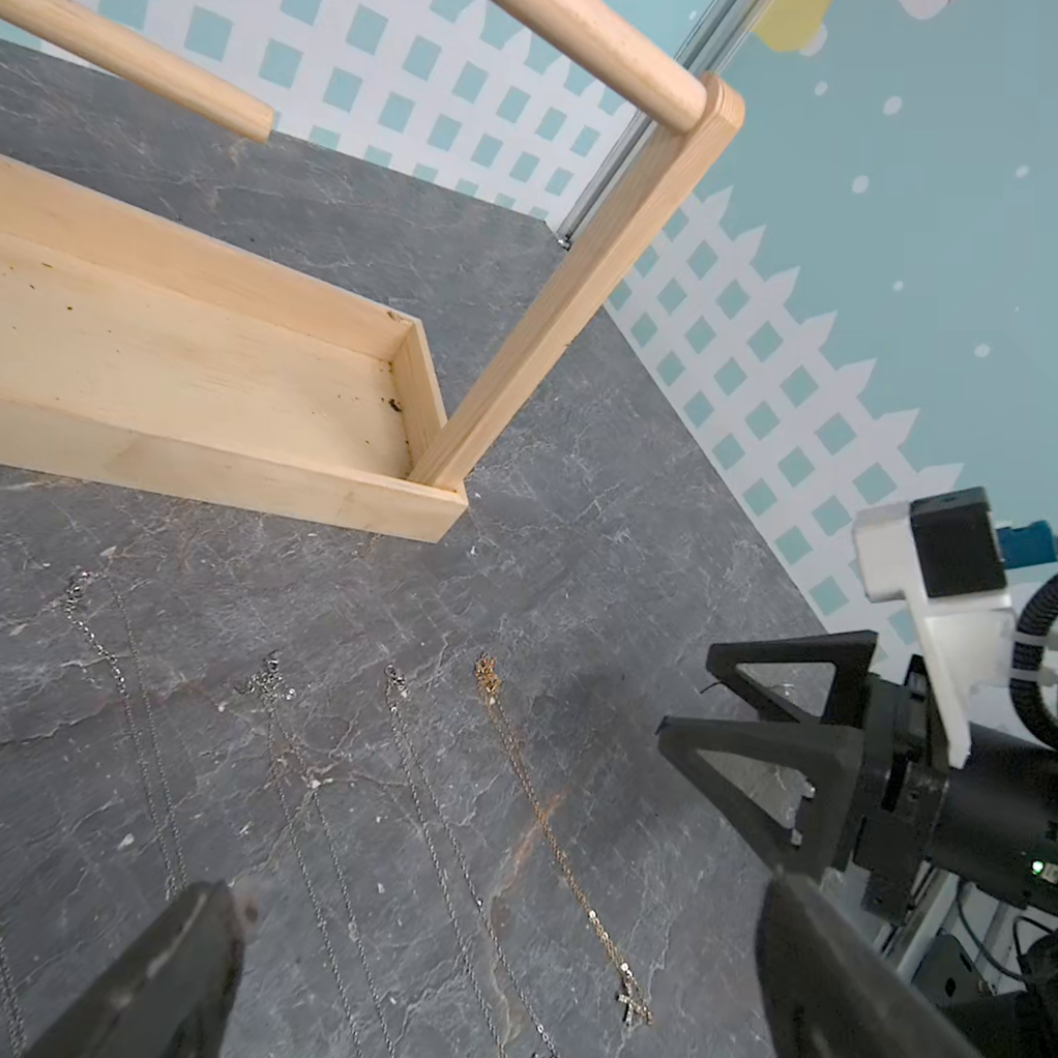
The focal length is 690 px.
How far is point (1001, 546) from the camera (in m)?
0.25
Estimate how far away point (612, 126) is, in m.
0.80
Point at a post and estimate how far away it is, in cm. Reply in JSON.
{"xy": [677, 158], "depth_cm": 26.4}
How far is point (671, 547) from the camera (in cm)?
56.9
